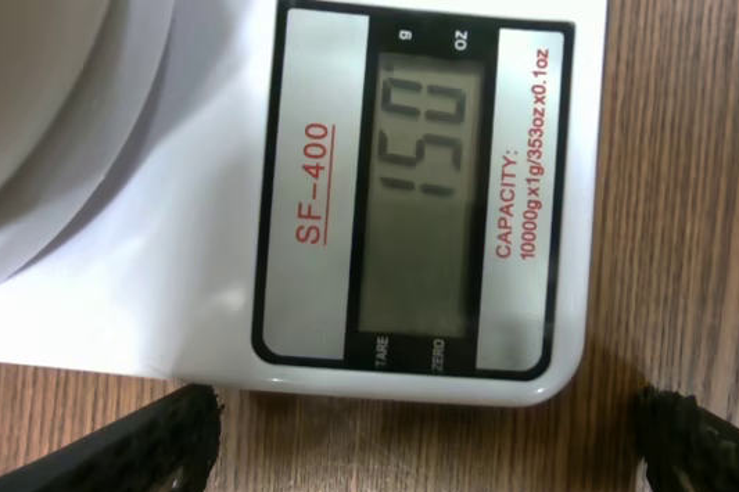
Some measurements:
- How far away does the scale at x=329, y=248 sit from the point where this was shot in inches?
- 3.3 in
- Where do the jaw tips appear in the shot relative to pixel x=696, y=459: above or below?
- Above
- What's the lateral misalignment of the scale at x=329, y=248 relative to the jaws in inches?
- Left: 0.8 in
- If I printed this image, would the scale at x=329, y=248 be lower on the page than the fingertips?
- No
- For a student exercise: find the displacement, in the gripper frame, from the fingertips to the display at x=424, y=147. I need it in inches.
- Left: 0.1 in; up: 2.1 in; forward: 0.5 in
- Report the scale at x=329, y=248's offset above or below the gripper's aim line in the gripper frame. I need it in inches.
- Up: 1.4 in
